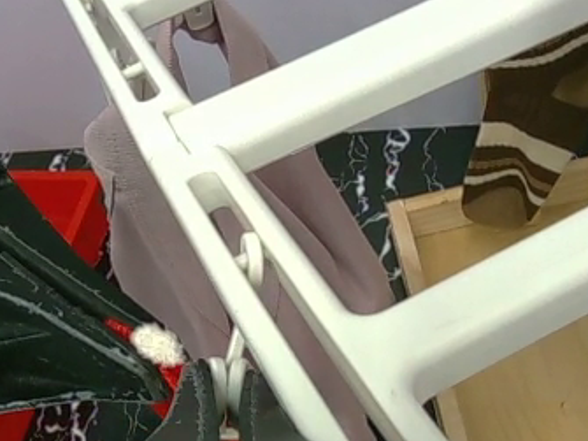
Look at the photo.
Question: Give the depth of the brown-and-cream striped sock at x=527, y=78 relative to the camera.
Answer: About 21.1 inches

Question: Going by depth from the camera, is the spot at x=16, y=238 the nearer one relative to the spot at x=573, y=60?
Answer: Yes

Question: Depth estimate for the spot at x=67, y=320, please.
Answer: About 7.1 inches

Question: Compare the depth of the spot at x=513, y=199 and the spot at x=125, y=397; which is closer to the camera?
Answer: The spot at x=125, y=397

